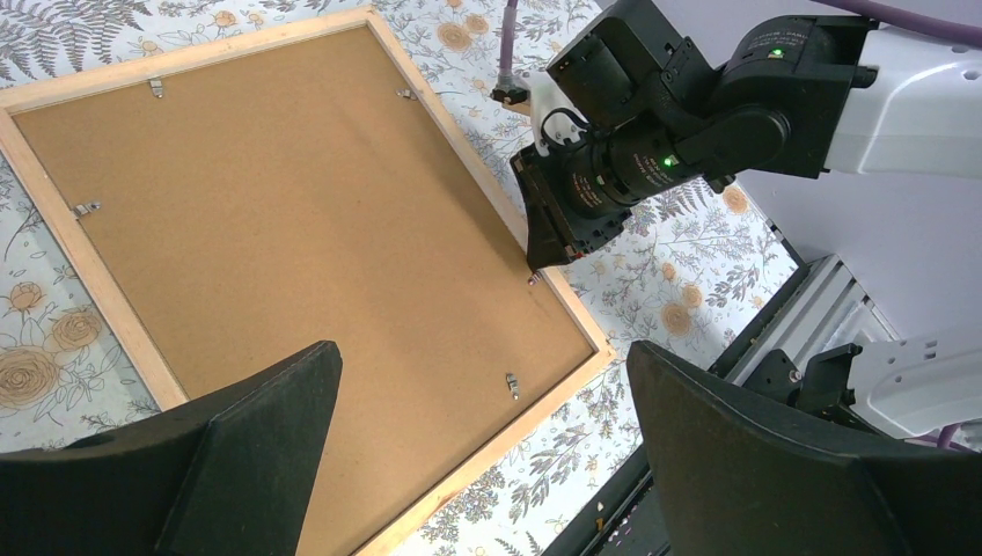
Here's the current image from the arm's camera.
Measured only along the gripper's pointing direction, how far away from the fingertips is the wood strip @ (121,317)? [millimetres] approx. 127 millimetres
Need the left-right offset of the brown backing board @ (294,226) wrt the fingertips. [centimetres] left: 16.7 centimetres
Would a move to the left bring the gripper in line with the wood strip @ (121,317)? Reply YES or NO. YES
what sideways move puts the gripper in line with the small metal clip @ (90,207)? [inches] left: 11.8 inches
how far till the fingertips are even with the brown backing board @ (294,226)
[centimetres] approx. 22.7 centimetres
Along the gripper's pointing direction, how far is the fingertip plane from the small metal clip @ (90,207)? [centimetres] approx. 19.9 centimetres
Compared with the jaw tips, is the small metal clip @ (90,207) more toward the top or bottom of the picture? top
